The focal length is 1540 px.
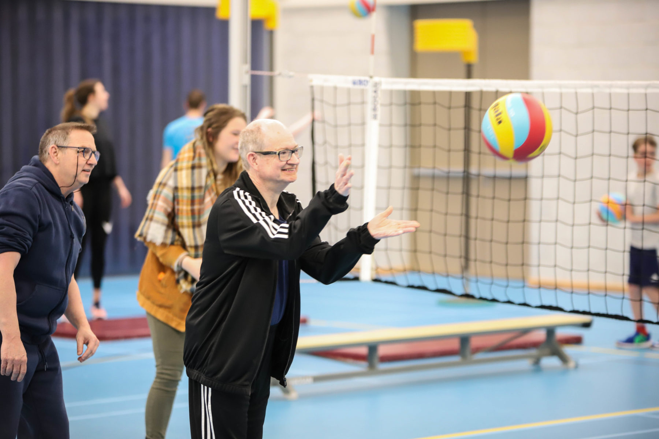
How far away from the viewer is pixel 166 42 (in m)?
18.5

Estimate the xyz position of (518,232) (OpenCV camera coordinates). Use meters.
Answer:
(2.26, 0.15, 18.41)

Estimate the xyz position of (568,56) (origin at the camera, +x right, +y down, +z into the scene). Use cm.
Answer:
(262, -179, 1687)

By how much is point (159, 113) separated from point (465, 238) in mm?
3996

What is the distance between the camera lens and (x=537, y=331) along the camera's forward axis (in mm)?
12781

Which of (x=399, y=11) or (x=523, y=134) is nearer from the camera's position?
(x=523, y=134)

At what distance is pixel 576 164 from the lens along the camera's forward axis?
16.4m

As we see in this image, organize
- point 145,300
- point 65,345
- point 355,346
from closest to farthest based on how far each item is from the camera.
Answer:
point 145,300 < point 355,346 < point 65,345

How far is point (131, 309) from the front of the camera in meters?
14.6

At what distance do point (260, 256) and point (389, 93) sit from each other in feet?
47.8

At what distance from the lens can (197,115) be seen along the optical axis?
14305mm

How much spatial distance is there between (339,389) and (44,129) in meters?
8.66

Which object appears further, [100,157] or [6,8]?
[6,8]

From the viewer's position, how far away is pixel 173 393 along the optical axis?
21.4 ft

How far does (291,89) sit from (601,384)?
10509 mm

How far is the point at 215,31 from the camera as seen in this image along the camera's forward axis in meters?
18.8

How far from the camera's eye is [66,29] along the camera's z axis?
17672 mm

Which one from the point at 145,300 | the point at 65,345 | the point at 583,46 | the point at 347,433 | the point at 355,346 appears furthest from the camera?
the point at 583,46

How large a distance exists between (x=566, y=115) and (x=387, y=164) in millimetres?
3356

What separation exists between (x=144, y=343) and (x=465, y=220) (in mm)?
6521

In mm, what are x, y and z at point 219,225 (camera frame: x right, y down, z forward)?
(-336, 18, 4695)

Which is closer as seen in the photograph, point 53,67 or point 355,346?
point 355,346

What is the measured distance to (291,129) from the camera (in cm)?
1137
